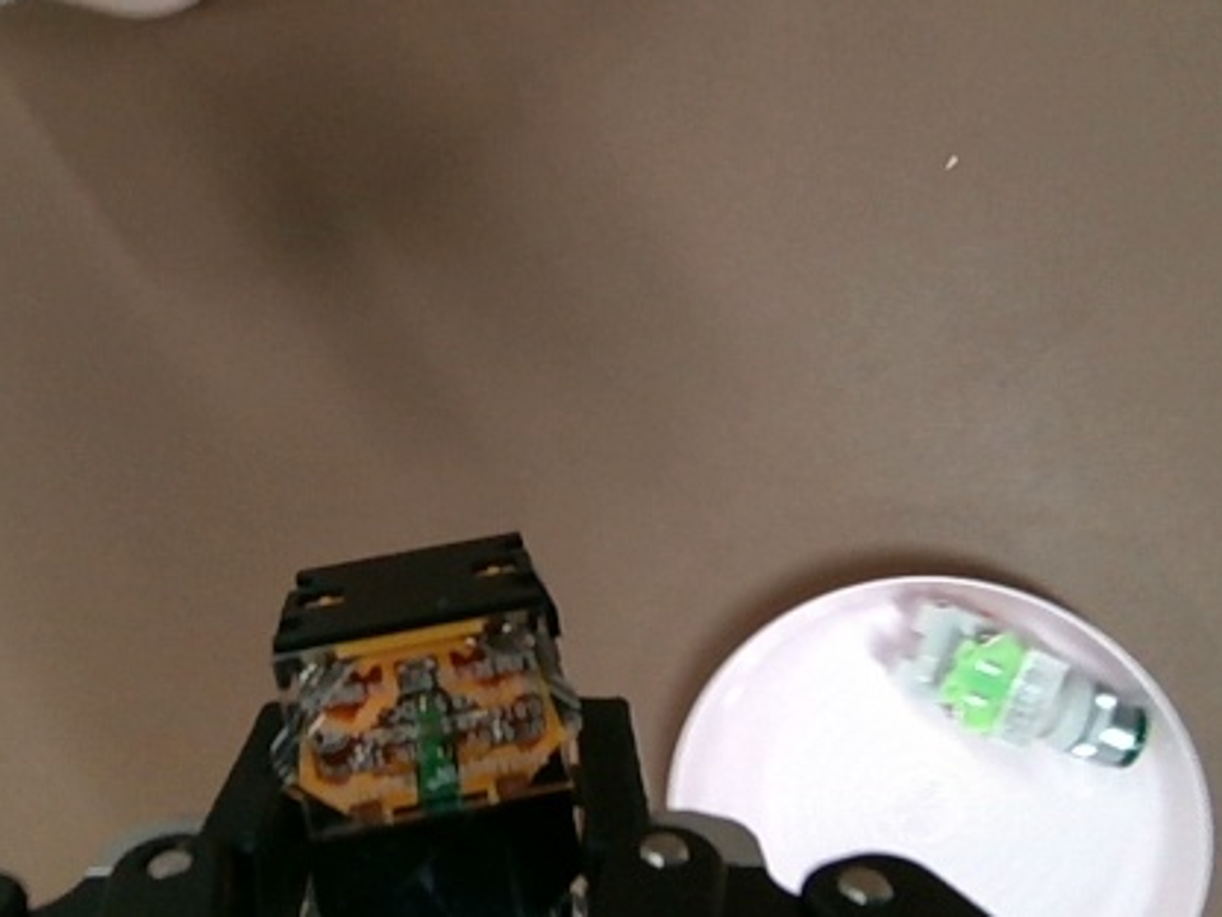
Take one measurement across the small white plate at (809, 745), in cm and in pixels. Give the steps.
Physical size ≈ 17.6 cm
Edge pixels: (719, 672), (1210, 853)
Size in the image = sqrt((1210 - 719)^2 + (853 - 672)^2) = 523 px
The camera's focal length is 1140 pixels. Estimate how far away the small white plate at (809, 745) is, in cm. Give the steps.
Depth = focal length * physical size / size in the image = 1140 * 17.6 / 523 = 38.4 cm
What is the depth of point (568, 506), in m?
0.438
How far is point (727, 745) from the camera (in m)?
0.427
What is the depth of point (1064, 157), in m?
0.401
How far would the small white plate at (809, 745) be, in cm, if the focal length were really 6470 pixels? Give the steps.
Depth = focal length * physical size / size in the image = 6470 * 17.6 / 523 = 217.7 cm
